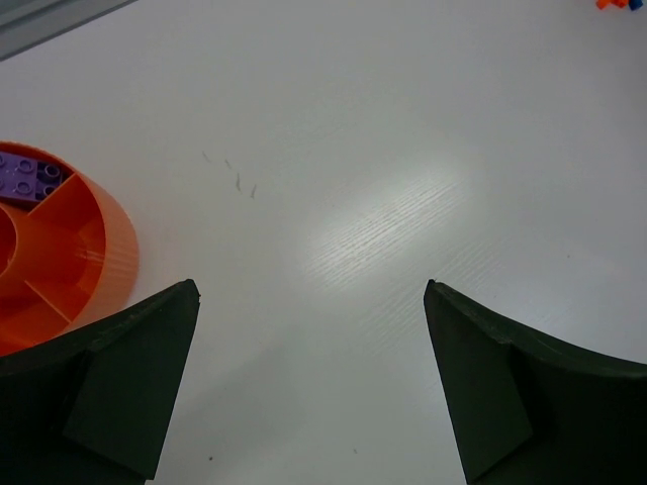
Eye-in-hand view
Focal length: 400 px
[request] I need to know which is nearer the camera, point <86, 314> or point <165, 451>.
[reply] Point <86, 314> is closer.
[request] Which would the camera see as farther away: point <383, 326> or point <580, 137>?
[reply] My answer is point <580, 137>.
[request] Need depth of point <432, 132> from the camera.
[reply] That's 0.421 metres.
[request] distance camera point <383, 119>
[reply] Roughly 0.415 metres from the viewpoint.
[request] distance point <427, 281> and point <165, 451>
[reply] I get 0.283 metres.
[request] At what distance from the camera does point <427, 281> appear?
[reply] 0.394 metres.
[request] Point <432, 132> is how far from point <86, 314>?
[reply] Approximately 0.357 metres.
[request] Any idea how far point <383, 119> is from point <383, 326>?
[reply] 0.213 metres
